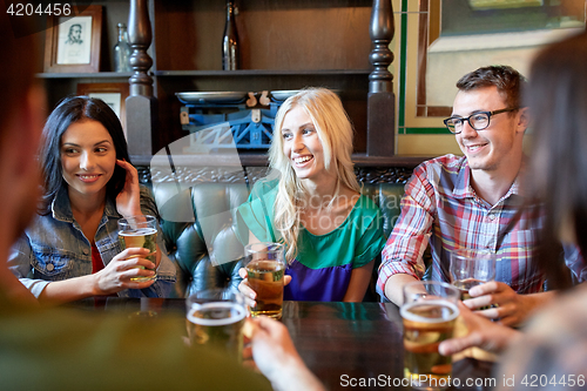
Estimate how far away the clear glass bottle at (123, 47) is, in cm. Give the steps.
Opposite edges: (121, 22), (123, 72)
Physical span ≈ 27.0 cm
Span in pixels = √((123 - 121)² + (72 - 22)²) = 50 px
Focal length ≈ 450 px
Distance from the camera = focal length × physical span / span in pixels = 450 × 27.0 / 50 = 243.0 cm
